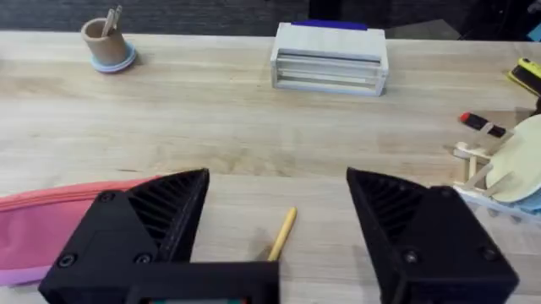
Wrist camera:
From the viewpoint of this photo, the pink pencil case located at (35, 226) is 32.3 cm away.
